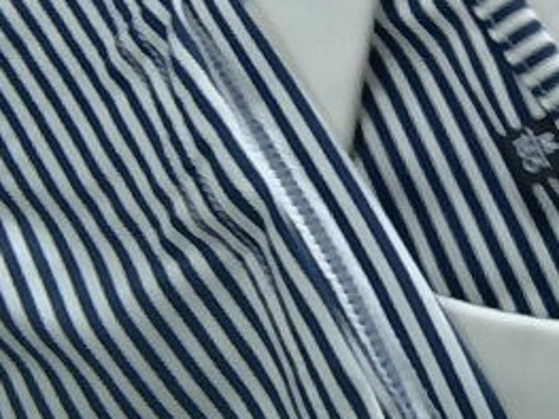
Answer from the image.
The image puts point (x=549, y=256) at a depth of 218 mm.
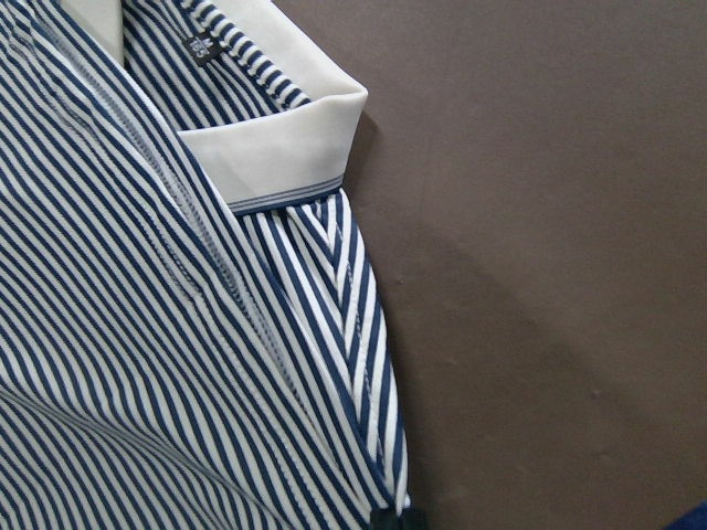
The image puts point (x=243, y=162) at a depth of 217 mm.
